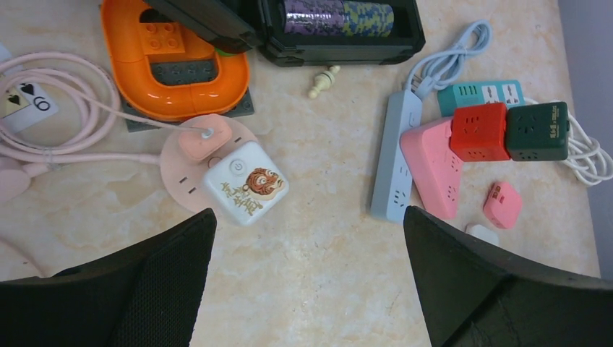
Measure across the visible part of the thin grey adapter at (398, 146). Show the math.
Physical size ≈ 17.1 cm
Endpoints: (387, 219), (408, 90)
Size in pixels = √((408 - 387)² + (219 - 90)²) = 131 px
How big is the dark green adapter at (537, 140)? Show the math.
Physical size ≈ 6.7 cm
Endpoints: (537, 105), (537, 160)
Size in pixels = 160 - 105 = 55 px
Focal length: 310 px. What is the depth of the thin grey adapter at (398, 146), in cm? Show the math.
Depth = focal length × physical size / size in pixels = 310 × 17.1 / 131 = 40.5 cm
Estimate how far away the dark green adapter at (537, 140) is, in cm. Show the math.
Depth = focal length × physical size / size in pixels = 310 × 6.7 / 55 = 37.8 cm
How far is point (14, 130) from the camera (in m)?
0.269
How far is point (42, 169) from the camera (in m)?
0.262
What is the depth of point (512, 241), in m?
0.501
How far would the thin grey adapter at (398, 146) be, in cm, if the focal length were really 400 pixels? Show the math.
Depth = focal length × physical size / size in pixels = 400 × 17.1 / 131 = 52.2 cm
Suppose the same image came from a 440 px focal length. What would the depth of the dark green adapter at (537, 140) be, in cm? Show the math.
Depth = focal length × physical size / size in pixels = 440 × 6.7 / 55 = 53.6 cm
